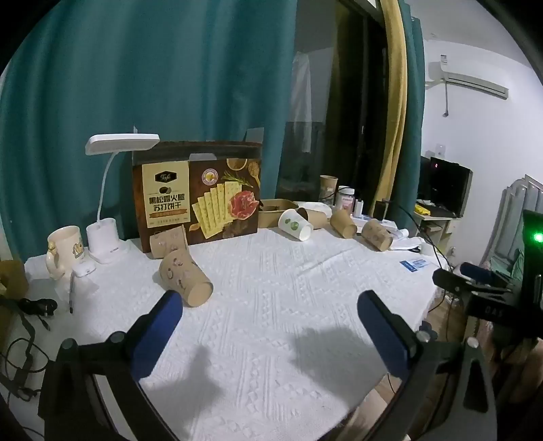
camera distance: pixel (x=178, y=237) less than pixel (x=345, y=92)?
Yes.

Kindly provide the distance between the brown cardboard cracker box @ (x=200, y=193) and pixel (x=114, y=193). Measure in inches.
About 10.4 in.

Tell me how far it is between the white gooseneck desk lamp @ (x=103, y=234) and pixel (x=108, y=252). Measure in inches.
About 1.8 in.

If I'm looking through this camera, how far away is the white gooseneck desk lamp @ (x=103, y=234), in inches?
About 15.3 in.

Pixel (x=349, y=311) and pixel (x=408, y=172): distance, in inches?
About 41.1 in.

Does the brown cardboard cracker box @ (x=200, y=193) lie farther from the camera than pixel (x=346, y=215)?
No.

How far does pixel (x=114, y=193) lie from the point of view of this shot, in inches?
About 17.9 in.

